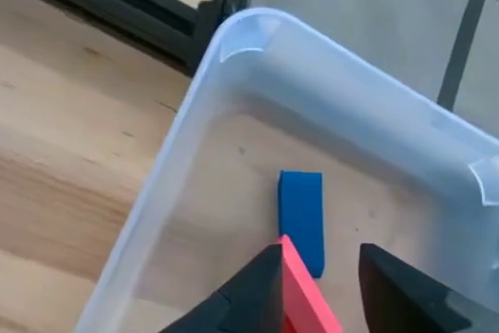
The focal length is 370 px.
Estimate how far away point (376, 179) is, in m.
0.192
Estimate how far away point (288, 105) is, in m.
0.179
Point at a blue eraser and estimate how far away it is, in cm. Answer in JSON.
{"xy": [301, 218], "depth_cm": 16.5}
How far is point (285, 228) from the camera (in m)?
0.163
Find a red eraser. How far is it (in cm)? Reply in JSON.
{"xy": [301, 315], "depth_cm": 11.1}
